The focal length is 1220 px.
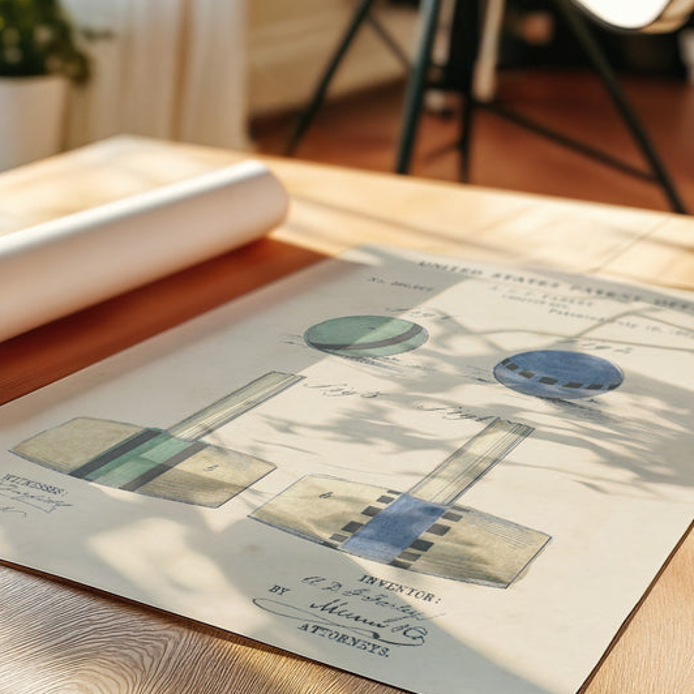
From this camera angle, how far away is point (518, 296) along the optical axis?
971 mm

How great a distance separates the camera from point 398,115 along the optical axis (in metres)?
3.99

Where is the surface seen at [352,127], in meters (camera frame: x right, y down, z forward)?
(0.02, -0.69, 3.82)

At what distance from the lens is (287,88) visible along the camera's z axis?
12.9 ft

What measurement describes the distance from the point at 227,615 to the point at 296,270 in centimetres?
52

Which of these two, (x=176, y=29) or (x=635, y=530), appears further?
(x=176, y=29)

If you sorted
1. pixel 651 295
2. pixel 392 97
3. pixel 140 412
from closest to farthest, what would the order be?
pixel 140 412, pixel 651 295, pixel 392 97

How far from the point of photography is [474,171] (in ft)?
11.0

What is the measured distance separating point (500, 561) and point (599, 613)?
2.3 inches

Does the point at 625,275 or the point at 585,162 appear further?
the point at 585,162

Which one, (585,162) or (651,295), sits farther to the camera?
(585,162)

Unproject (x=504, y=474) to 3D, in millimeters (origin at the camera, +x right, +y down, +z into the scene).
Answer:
(87, 70, 674)

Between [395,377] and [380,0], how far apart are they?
3698 mm

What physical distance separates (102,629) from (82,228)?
453 mm

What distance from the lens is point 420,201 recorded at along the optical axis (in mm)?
1251

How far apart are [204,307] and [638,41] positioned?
3998mm

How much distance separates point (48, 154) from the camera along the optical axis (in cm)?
263

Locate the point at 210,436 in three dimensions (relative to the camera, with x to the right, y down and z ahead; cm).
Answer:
(-8, 5, 71)

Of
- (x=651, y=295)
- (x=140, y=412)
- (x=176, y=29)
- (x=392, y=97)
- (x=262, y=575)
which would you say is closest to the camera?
(x=262, y=575)

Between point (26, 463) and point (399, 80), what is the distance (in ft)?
13.0

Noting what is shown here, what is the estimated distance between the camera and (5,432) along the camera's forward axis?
73 centimetres

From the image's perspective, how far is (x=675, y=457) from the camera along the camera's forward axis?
707mm

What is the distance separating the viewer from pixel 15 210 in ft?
3.77
